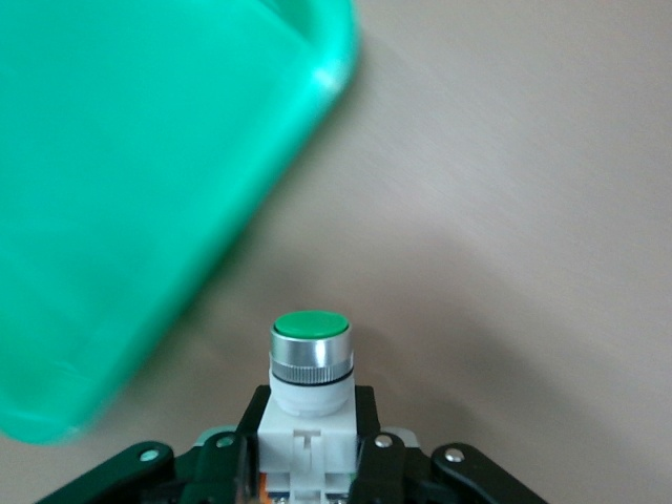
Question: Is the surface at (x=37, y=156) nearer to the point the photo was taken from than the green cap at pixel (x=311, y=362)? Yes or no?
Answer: no

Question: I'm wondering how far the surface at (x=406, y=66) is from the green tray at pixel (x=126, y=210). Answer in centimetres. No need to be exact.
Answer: 16cm

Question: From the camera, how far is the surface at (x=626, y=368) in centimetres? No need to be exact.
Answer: 17cm

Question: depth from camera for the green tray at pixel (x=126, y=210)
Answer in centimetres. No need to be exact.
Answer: 21cm

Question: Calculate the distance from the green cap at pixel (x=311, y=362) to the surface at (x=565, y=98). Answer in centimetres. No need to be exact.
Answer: 15cm

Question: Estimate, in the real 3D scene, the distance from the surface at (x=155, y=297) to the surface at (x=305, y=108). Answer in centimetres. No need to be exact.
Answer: 11cm

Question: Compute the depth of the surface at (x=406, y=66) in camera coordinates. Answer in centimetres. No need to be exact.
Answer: 18cm

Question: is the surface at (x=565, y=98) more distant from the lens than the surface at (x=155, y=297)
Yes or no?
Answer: no

